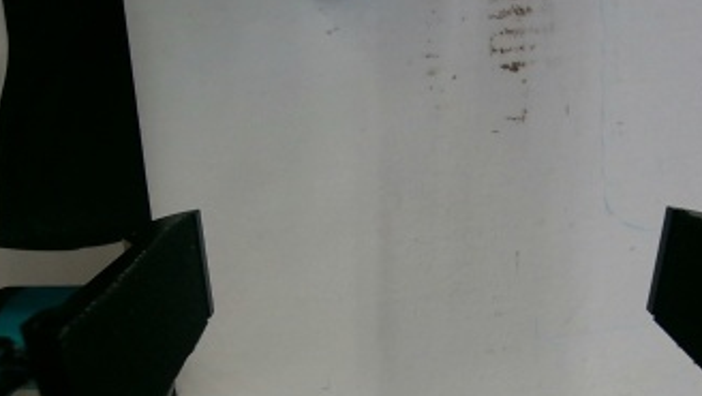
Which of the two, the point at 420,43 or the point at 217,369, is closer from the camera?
the point at 420,43

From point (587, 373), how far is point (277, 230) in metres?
0.243

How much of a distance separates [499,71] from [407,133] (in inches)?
2.84

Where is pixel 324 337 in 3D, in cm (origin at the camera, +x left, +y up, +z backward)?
(1.7, -9.3, -31.4)

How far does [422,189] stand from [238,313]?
5.73 inches

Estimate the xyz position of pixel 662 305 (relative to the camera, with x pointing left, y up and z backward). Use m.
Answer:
(-0.065, -0.022, -0.092)

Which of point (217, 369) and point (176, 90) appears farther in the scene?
point (217, 369)

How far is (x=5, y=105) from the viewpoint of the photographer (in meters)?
0.365

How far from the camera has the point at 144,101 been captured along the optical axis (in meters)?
0.292

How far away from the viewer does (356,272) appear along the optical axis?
309mm

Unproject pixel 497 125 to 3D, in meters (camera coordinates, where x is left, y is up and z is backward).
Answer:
(-0.096, 0.048, -0.300)

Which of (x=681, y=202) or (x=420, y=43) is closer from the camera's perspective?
(x=420, y=43)

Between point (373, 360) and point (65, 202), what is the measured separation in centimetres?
27.6

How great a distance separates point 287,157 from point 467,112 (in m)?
0.119

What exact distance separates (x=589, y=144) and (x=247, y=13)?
237 mm

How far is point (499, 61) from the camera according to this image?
295mm

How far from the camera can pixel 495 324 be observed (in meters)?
0.317

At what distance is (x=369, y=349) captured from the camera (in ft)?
1.037

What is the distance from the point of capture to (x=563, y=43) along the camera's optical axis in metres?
0.295

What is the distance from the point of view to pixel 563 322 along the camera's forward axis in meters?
0.319

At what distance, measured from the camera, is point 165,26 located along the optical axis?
287 mm
